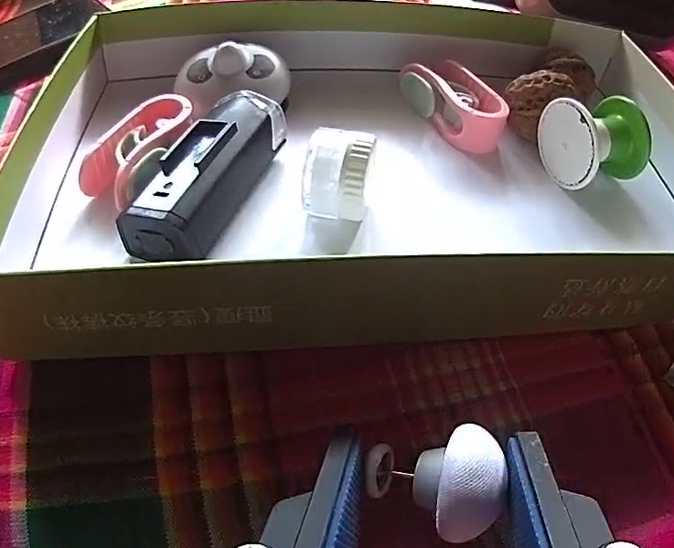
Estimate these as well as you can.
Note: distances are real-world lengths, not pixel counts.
- Please give distance of pixel (431,123) from pixel (536,424). Tell me briefly.
- ~12.7 centimetres
- Between pixel (569,355) and pixel (488,454), which is at greater depth? Tell me briefly.
- Pixel (569,355) is the farther one.
- What is the depth value of pixel (489,91)? Tell me briefly.
- Roughly 20.4 centimetres.
- which is deeper pixel (536,424) or pixel (536,220)
Tell me briefly.
- The more distant is pixel (536,220).
